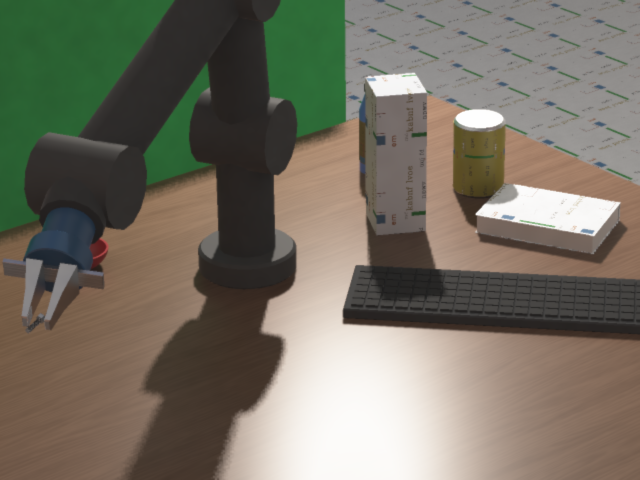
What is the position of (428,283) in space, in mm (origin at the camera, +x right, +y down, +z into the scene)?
(141, 57, 2759)

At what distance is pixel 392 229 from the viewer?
2924 mm

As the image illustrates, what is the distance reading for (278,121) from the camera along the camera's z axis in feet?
8.906

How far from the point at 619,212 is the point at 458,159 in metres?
0.243

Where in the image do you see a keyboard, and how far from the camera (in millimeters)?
(494, 299), 2709 millimeters

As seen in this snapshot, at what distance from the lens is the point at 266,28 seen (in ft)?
11.267

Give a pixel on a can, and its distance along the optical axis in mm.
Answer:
(478, 153), 2996 mm

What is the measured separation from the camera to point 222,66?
2663mm

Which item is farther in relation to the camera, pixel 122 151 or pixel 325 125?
pixel 325 125

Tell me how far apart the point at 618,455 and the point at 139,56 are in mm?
737

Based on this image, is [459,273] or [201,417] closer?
[201,417]

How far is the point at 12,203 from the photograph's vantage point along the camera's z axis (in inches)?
127.34

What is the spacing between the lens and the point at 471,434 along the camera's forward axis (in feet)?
8.010

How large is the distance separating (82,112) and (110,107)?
775mm

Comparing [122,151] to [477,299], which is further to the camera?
[477,299]

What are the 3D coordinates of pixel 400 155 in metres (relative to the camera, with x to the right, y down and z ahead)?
(0.109, -0.115, 2.878)

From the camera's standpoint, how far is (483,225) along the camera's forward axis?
291.9 centimetres

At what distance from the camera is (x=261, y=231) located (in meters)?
2.779

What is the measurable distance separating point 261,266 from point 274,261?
0.020 metres
